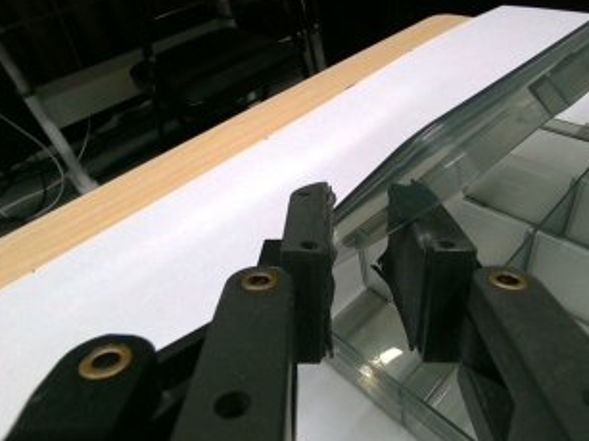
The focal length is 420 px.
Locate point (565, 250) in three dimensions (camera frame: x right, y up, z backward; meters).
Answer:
(0.118, -0.013, -0.171)

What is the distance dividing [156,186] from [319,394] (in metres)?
0.257

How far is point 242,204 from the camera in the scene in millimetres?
304

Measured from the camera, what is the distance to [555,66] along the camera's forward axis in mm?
87

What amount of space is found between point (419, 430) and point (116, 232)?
0.242 metres

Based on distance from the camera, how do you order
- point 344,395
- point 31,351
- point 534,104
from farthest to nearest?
1. point 31,351
2. point 344,395
3. point 534,104

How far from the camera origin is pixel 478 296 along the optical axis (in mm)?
71

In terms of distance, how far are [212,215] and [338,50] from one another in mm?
1593

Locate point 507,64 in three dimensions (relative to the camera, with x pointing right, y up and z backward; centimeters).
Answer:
(21.1, 15.5, -39.2)

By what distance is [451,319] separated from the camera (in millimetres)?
82

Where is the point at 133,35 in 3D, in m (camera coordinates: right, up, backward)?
(-0.609, 0.706, -1.636)

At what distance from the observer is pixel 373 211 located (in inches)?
3.76

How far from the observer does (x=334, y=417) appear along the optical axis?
0.179 metres

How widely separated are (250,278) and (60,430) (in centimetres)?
3.6

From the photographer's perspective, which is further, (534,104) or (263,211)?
(263,211)

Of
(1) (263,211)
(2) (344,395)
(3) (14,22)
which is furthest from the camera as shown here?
(3) (14,22)

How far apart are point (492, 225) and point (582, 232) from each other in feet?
0.203

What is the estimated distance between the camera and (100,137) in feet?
6.211

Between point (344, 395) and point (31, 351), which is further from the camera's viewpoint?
point (31, 351)

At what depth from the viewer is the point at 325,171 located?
12.41 inches

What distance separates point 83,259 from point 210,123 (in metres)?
0.902

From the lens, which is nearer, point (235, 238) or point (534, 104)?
point (534, 104)

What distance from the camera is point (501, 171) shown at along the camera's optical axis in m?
0.231
